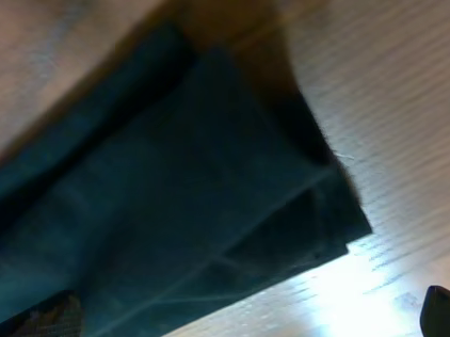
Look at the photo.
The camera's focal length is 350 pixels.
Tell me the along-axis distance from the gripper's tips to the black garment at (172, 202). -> 5.6cm
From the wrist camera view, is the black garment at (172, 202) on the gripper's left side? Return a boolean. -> true
